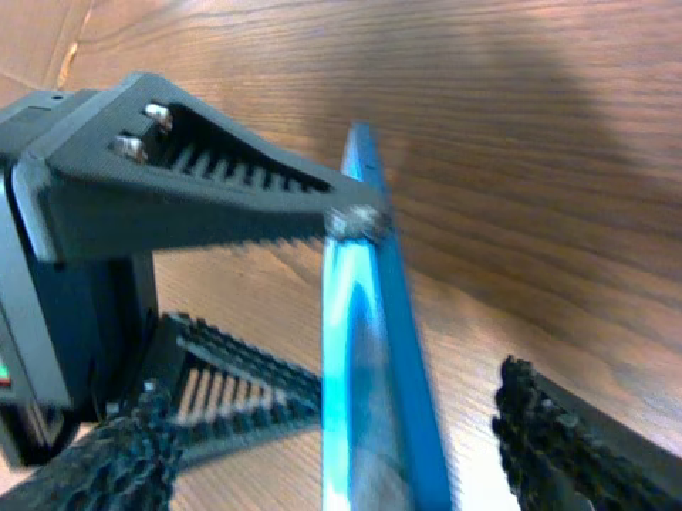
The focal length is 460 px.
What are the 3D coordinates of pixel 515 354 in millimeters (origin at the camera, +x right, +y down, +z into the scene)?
(73, 42, 197)

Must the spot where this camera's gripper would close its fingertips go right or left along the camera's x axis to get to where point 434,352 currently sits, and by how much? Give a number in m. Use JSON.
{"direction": "right", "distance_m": 0.048}

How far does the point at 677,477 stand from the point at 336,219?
7.3cm

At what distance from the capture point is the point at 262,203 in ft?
0.32

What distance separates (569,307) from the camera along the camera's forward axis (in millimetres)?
189

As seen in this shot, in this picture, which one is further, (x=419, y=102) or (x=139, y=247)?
(x=419, y=102)

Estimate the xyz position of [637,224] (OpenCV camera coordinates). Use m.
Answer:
(0.114, -0.012, 0.181)

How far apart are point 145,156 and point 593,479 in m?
0.10

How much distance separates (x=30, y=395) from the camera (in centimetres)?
10.5

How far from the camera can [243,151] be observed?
0.393 ft

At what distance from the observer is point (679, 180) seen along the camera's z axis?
0.580ft

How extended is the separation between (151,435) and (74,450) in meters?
0.02

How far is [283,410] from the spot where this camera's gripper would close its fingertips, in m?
0.07

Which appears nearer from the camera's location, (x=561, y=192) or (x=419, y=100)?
(x=561, y=192)

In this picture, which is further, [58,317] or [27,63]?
[27,63]

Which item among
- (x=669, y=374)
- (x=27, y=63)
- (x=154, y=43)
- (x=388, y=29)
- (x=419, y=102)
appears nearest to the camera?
(x=669, y=374)

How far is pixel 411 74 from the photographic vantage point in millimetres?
264

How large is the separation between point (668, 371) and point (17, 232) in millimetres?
198

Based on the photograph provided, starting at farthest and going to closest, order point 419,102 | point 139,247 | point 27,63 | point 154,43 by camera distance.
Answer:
1. point 27,63
2. point 154,43
3. point 419,102
4. point 139,247

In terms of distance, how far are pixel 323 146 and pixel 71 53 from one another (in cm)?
59.4

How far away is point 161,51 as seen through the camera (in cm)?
48.2

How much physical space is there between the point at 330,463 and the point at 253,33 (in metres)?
0.35

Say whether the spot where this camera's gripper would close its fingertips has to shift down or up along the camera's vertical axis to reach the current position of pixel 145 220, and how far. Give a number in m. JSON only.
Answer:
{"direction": "up", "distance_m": 0.041}

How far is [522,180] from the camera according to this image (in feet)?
0.70

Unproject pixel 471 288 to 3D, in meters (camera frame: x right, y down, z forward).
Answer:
(0.060, 0.015, 0.216)

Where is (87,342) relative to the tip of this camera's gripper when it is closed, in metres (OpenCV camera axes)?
(-0.062, -0.011, 0.023)

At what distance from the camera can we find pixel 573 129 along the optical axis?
20.4cm
